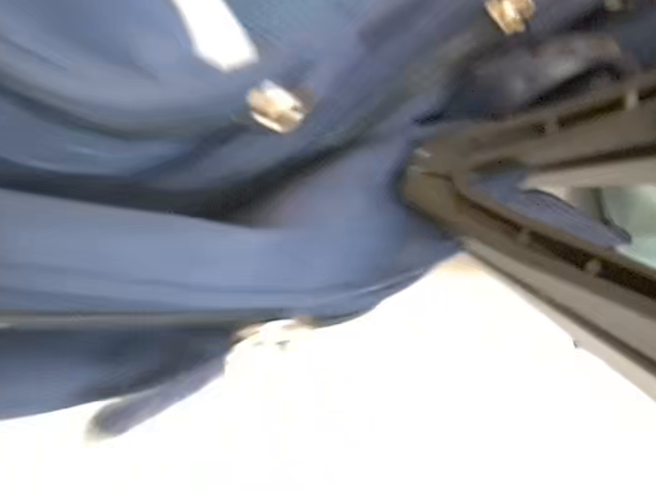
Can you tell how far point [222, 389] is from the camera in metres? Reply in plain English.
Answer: 0.191 meters or so.
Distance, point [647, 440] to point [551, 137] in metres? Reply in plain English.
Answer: That's roughly 0.199 meters.
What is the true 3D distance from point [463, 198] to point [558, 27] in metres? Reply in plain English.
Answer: I get 0.069 meters.
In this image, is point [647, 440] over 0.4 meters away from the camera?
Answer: no
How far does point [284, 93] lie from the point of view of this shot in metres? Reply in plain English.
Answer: About 0.151 meters from the camera.
